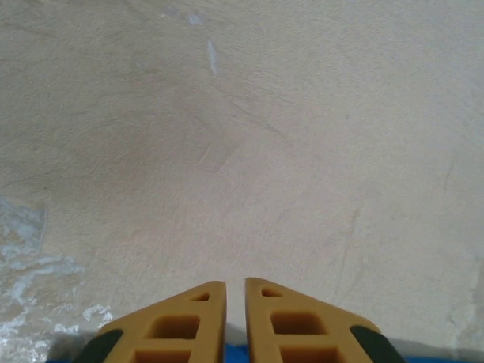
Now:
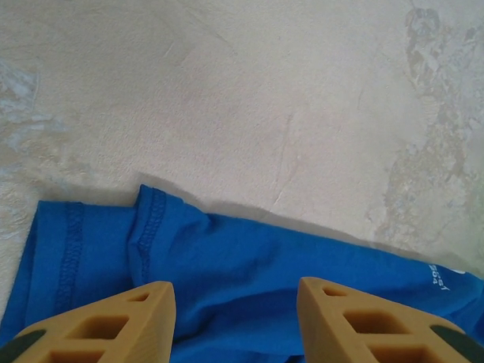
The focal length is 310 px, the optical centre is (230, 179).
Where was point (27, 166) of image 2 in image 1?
[33, 317]
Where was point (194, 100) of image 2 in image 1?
[236, 211]
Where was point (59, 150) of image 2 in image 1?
[71, 294]
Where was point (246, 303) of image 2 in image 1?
out of view
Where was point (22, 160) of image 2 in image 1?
[28, 311]
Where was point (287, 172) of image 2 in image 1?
[349, 281]
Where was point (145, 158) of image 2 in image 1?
[174, 289]
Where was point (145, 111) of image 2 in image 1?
[174, 233]
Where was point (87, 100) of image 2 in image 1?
[104, 231]
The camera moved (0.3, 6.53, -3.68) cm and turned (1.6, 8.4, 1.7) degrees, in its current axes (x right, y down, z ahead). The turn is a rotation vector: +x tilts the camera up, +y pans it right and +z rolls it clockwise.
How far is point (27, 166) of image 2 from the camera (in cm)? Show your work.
In image 1: (33, 317)
Lens distortion: small
Corrected for the turn = (33, 317) rotated by (-1.6, -8.4, -1.7) degrees = (-36, 352)
Disparity in y = 352 - 166 = 186 px
Pixels from centre = 352 - 179 = 173 px
Depth = (focal length * move down - pixels from centre * move ahead) / disparity = (310 * 6.53 - 173 * (-3.68)) / 186 = (2024.3 - (-636.64)) / 186 = 2660.94 / 186 = 14.3 cm
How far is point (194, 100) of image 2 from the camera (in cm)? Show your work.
In image 1: (236, 211)
Lens distortion: small
Corrected for the turn = (236, 211) rotated by (-1.6, -8.4, -1.7) degrees = (191, 221)
Disparity in y = 221 - 100 = 121 px
Pixels from centre = 221 - 179 = 42 px
Depth = (focal length * move down - pixels from centre * move ahead) / disparity = (310 * 6.53 - 42 * (-3.68)) / 121 = (2024.3 - (-154.56)) / 121 = 2178.86 / 121 = 18.0 cm
